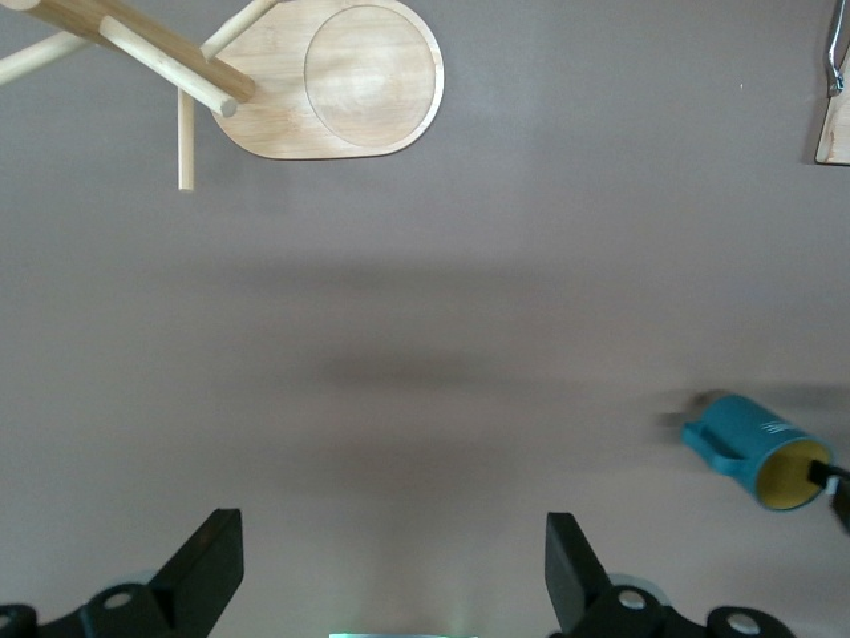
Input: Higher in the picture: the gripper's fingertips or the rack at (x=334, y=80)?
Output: the rack at (x=334, y=80)
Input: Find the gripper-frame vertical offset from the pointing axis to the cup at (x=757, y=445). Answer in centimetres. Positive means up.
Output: -7.4
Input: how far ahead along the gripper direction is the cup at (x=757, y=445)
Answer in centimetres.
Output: 29.6
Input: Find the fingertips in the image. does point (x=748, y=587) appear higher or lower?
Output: lower
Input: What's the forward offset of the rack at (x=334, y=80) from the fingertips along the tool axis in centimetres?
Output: 32.6
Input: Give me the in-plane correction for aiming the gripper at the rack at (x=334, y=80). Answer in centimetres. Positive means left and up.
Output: (7.7, 25.7)
